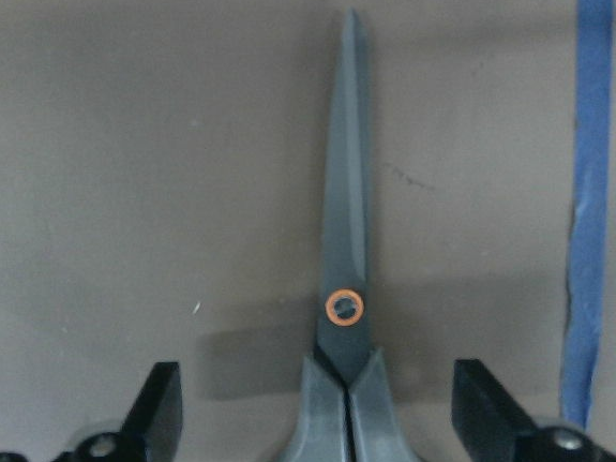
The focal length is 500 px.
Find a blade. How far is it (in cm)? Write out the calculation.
Location: (343, 344)
Edges: (342, 35), (342, 378)
Apparent size = 378 − 35 = 343 px
Actual size ≈ 9.8 cm
Distance = focal length × actual size ÷ apparent size = 500 × 9.8 ÷ 343 = 14.3 cm
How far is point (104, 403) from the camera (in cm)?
15.0
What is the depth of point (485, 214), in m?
0.142
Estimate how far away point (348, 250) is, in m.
0.141
